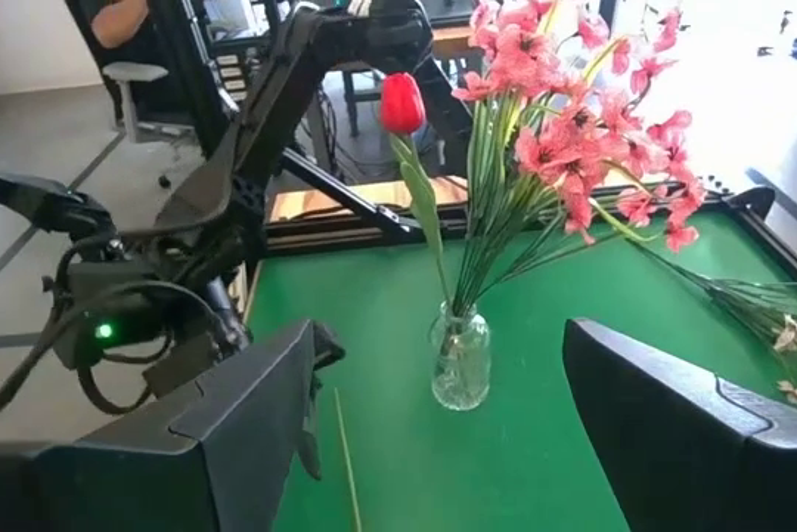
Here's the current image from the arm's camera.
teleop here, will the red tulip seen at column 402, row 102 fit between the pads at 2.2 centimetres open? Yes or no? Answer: no
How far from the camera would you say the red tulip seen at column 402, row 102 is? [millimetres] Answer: 373 millimetres
